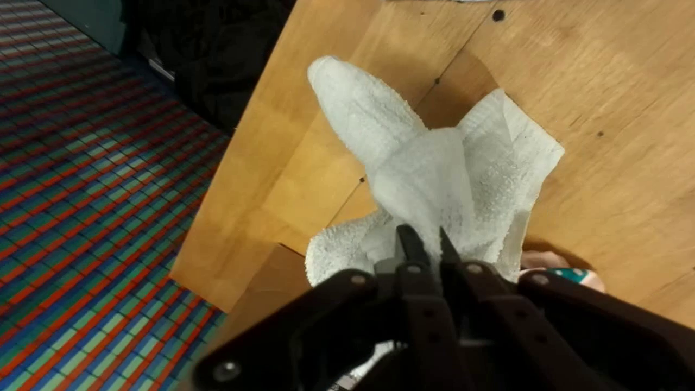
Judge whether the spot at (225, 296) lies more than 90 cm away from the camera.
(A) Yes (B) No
(B)

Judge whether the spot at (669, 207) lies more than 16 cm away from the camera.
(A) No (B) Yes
(B)

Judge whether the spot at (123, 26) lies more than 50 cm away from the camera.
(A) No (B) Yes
(B)

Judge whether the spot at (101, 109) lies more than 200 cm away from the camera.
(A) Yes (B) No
(B)

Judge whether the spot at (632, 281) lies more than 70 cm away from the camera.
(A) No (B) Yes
(A)

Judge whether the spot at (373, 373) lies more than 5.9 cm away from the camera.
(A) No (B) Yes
(B)

